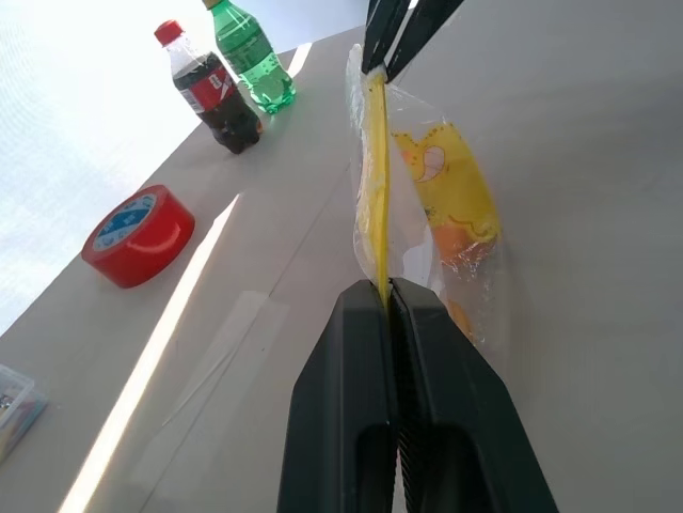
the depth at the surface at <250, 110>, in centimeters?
52.2 cm, roughly.

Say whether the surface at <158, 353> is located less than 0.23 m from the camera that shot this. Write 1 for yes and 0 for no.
0

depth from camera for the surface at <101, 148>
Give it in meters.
Approximately 0.774 m.

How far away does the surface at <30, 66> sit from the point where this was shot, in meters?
Estimated at 0.650 m.

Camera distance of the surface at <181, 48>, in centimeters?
Depth: 45.6 cm.

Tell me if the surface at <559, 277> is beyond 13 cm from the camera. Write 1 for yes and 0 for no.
1

